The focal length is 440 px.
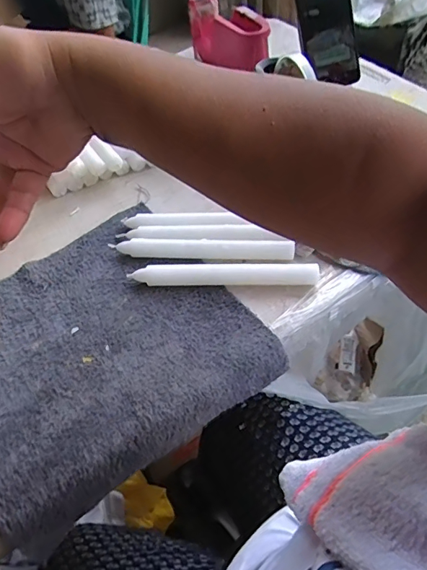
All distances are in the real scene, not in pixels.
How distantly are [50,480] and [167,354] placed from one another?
149mm

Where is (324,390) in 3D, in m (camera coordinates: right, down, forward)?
(0.190, 0.182, 0.764)

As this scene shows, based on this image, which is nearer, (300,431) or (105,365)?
(105,365)

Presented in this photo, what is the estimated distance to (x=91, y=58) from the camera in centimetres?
23.2

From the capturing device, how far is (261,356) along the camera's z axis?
441mm

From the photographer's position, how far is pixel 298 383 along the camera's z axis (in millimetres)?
577

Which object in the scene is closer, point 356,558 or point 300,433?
point 356,558

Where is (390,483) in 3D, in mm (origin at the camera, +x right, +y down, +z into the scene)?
(89, 99, 223)

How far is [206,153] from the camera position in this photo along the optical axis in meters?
0.239

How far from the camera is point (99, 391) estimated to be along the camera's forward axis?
0.423 metres

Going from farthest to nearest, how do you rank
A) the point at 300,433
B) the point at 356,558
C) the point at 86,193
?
the point at 86,193
the point at 300,433
the point at 356,558

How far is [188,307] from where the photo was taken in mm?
476

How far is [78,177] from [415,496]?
0.547 meters

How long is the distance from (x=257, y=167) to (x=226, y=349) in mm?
244

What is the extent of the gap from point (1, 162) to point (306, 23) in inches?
19.68

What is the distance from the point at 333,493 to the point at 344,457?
35 mm

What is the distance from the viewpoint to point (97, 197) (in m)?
0.613

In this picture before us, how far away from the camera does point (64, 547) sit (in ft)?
1.714

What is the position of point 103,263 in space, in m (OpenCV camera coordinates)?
(-0.130, -0.025, 0.524)

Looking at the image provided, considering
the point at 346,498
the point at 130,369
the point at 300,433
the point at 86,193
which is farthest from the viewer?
the point at 86,193

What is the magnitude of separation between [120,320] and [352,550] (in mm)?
318

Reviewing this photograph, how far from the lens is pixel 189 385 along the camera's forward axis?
0.422 meters

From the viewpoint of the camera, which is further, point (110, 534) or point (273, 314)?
point (110, 534)
